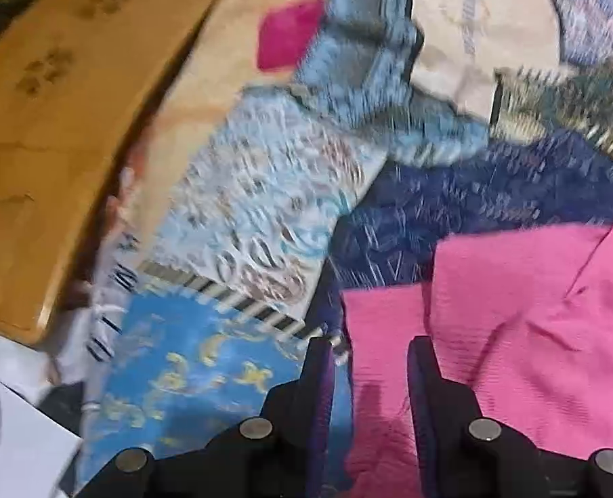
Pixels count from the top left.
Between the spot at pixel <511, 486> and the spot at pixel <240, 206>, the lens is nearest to the spot at pixel <511, 486>.
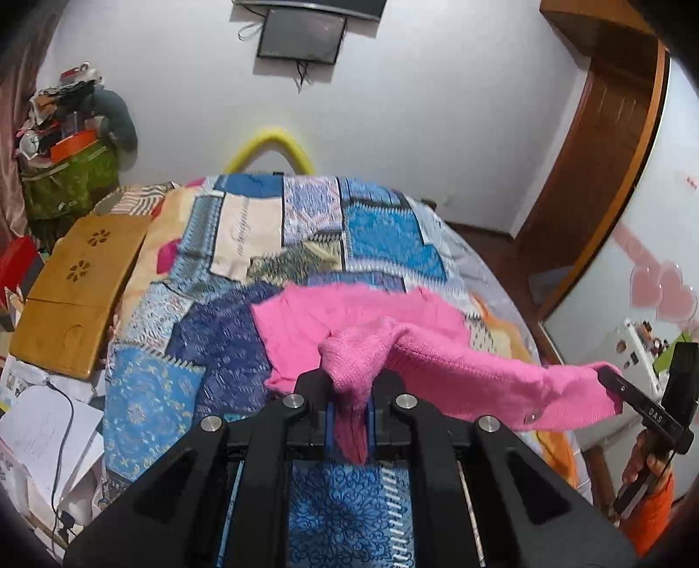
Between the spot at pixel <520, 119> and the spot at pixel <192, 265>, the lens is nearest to the spot at pixel <192, 265>.
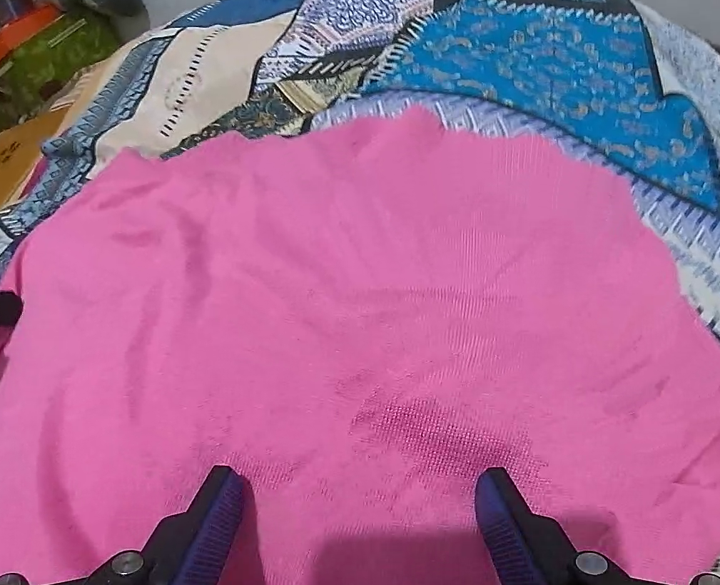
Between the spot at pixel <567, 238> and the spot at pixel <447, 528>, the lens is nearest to the spot at pixel <447, 528>.
